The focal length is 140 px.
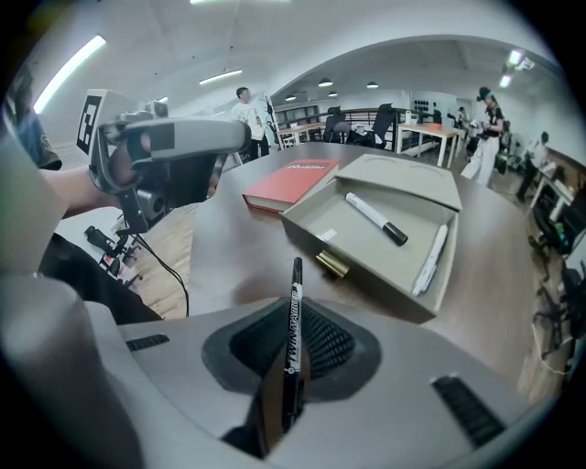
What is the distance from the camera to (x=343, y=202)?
263mm

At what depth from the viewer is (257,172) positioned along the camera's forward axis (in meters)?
0.576

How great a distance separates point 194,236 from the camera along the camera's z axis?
0.311m

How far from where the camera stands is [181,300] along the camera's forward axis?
1.021 m

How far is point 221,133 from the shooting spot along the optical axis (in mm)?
88

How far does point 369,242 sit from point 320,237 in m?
0.080

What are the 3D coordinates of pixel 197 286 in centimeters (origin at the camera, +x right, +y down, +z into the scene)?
(-16.6, 9.1, 19.9)

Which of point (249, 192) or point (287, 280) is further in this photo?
point (249, 192)

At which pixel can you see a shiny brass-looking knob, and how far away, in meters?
(332, 265), 0.154 meters

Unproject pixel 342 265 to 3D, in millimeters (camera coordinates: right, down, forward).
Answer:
(54, 36, 149)

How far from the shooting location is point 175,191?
0.119m

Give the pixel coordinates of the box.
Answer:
(366, 265)

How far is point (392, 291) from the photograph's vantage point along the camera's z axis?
0.366 feet

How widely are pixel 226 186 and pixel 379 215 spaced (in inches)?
22.65

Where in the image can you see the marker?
[293, 348]

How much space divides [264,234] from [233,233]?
0.251 ft

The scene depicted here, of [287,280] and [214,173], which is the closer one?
[214,173]

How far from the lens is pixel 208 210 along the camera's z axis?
0.406 m

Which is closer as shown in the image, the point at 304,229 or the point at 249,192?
the point at 304,229

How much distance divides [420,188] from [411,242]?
0.103 m
